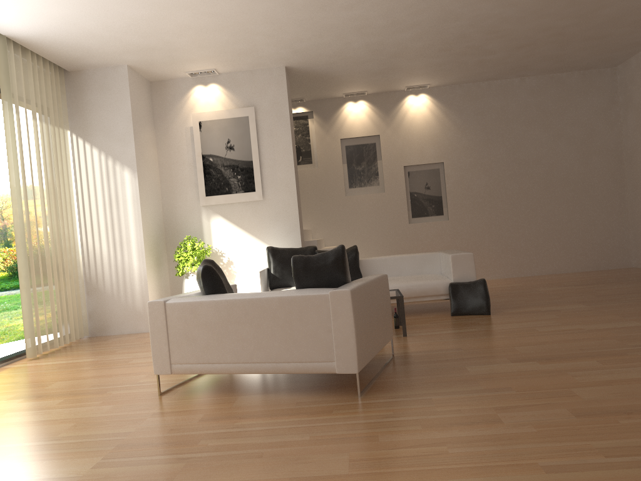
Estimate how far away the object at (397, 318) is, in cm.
630.7
